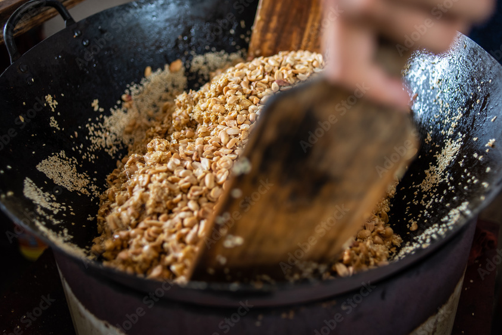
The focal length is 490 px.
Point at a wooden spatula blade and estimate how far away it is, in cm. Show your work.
Position in the image: (304, 184)
Edges: (214, 279), (375, 105)
Size in the image = sqrt((375 - 214)^2 + (279 - 105)^2) = 237 px
Physical size: about 21.7 cm
Depth = focal length * physical size / size in the image = 490 * 21.7 / 237 = 44.9 cm
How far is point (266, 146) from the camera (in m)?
0.45
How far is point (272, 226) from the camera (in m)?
0.46
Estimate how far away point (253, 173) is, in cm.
44.9
